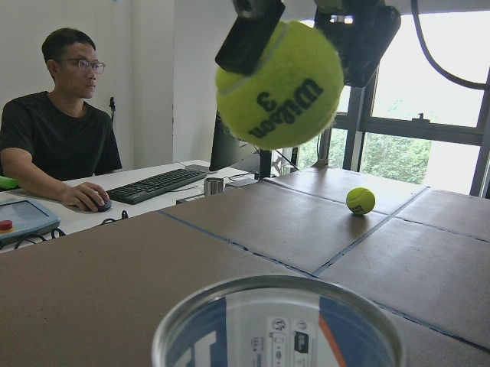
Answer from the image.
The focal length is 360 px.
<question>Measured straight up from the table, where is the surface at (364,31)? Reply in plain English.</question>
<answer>Its height is 33.5 centimeters.</answer>
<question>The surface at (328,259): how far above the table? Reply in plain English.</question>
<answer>It's 0.0 centimeters up.</answer>
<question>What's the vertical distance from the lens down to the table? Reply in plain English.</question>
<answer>The camera is at 28.5 centimeters.</answer>
